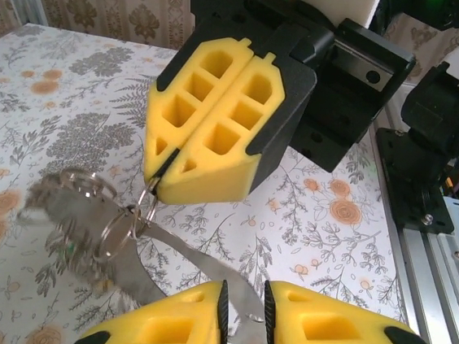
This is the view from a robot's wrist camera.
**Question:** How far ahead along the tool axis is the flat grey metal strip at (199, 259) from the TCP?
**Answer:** 18.4 cm

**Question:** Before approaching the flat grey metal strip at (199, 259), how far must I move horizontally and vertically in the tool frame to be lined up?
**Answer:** left by 4.5 cm and down by 14.2 cm

